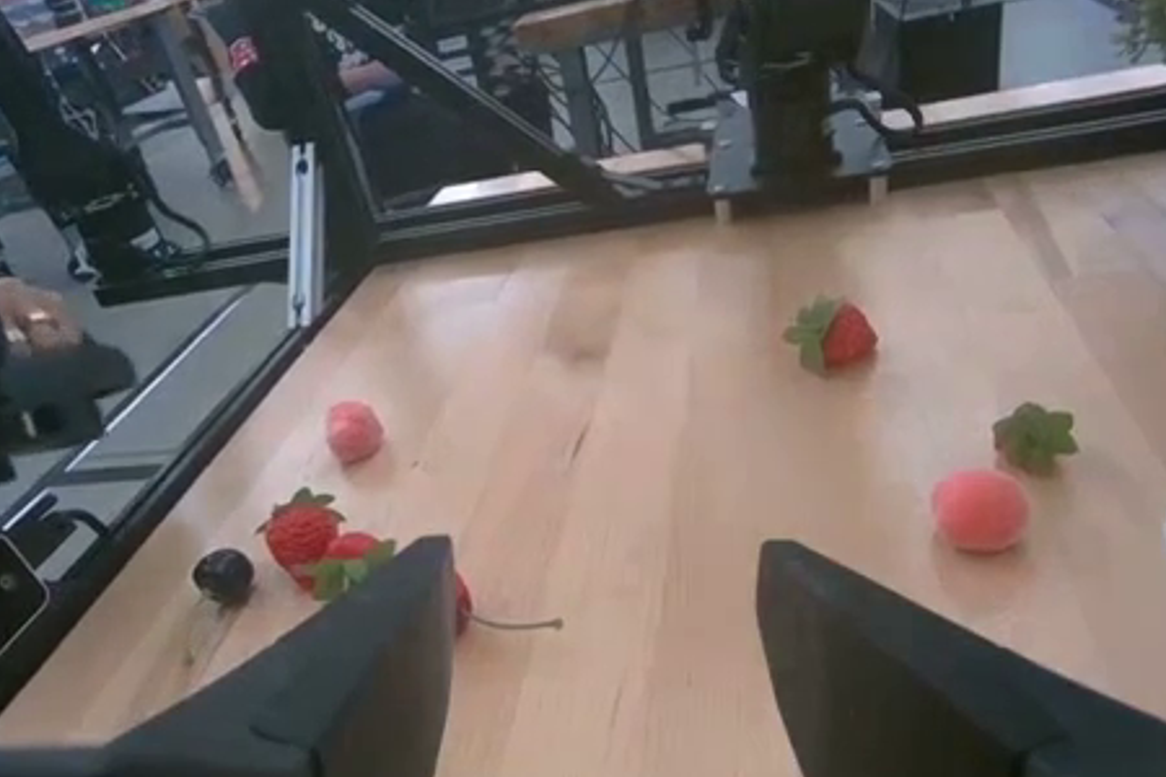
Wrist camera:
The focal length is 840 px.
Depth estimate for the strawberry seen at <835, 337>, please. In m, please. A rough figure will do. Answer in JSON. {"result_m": 0.42}
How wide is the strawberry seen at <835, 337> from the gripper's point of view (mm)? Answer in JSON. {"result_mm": 35}
